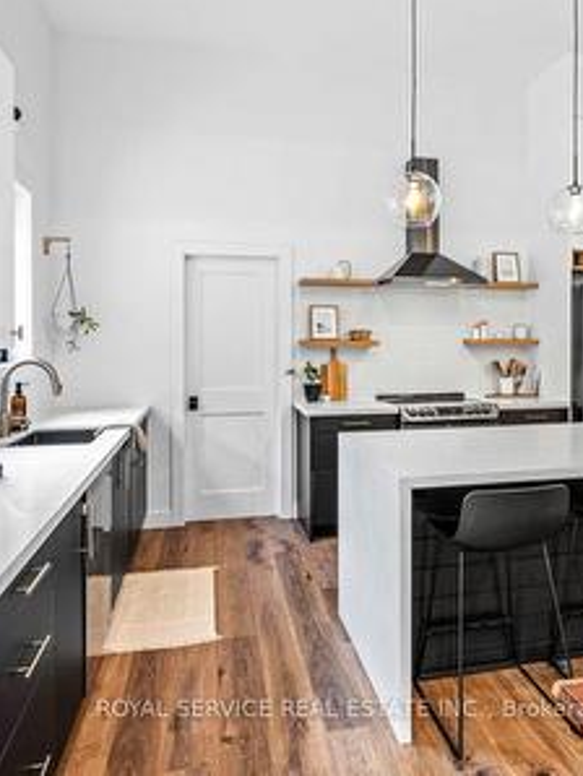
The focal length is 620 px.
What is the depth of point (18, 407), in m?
3.219
